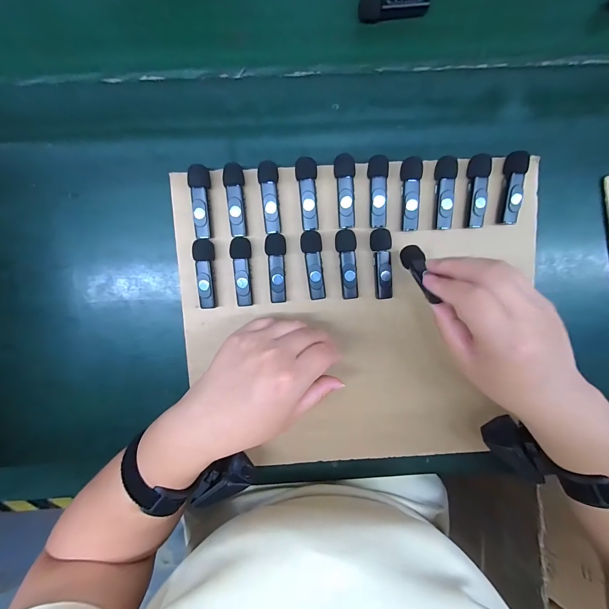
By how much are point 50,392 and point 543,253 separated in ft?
1.730

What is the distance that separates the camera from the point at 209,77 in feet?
0.941

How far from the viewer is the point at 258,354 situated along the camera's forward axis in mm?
223

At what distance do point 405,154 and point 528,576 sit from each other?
2.042 feet

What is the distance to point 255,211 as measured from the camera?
0.288 m

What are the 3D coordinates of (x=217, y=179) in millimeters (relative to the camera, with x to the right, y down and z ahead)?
(-82, -118, 281)

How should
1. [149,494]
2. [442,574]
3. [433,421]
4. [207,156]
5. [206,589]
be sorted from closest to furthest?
[206,589] → [442,574] → [149,494] → [207,156] → [433,421]

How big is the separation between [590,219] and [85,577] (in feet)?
1.803

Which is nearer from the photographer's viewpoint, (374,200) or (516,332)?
(516,332)

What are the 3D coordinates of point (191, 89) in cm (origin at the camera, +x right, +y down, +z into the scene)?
(-10.7, -20.3, 28.3)

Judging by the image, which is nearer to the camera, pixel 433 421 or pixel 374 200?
pixel 374 200

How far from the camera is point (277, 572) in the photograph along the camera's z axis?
197mm

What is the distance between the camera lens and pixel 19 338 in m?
0.308

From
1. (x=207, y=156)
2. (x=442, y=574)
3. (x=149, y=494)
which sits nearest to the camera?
(x=442, y=574)

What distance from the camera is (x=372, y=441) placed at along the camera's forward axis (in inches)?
12.37

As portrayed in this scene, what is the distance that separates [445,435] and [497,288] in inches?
7.25

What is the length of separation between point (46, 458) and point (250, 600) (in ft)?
0.872

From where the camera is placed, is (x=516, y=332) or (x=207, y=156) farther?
(x=207, y=156)

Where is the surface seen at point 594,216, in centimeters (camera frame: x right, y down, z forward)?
(28.7, -8.7, 29.5)

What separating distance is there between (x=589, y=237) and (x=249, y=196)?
1.118 feet

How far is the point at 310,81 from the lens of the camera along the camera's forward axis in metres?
0.283

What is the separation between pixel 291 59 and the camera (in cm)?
29.4

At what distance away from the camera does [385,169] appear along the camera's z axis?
275 millimetres
